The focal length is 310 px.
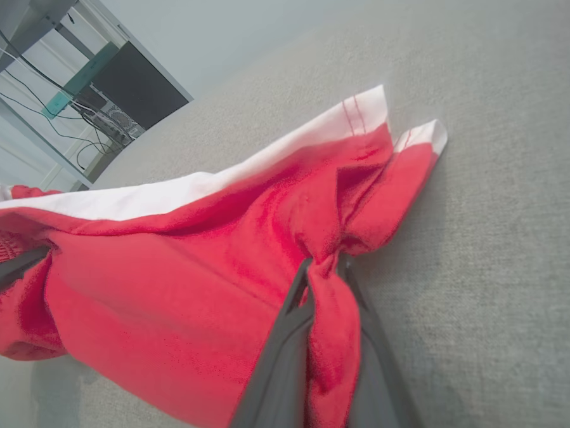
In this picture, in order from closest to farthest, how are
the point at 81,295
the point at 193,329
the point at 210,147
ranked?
the point at 193,329
the point at 81,295
the point at 210,147

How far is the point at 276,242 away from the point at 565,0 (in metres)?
0.184

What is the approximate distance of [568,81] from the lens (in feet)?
0.374

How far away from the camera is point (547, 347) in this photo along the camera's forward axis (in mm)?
78

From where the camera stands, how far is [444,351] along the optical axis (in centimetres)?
9.5

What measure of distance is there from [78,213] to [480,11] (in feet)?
0.903

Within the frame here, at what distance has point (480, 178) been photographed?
0.116 metres

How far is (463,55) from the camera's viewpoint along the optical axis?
0.161 meters

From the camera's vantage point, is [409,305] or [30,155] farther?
[30,155]

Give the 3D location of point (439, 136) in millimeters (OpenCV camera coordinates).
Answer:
(69, -35, 136)

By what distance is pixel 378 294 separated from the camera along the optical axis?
11.9 cm

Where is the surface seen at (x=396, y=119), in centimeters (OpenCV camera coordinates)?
(5.9, -5.0, 16.4)

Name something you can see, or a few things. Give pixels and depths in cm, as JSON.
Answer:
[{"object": "dark box", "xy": [133, 84], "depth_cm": 166.7}]

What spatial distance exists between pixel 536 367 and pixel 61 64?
9.504 ft

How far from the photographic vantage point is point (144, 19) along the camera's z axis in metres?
0.811

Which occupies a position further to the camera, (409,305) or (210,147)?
(210,147)

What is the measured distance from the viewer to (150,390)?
0.485ft

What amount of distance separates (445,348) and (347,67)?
0.204m
